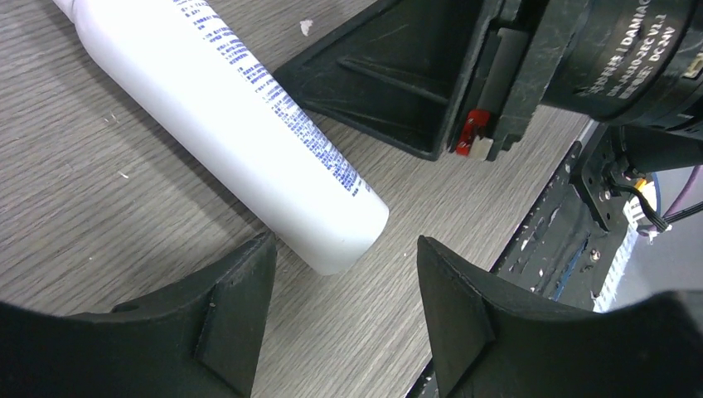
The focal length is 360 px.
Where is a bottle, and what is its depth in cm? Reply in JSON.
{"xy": [162, 43], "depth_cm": 11.2}
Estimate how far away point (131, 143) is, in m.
0.14
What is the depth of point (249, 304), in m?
0.11
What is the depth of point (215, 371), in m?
0.08
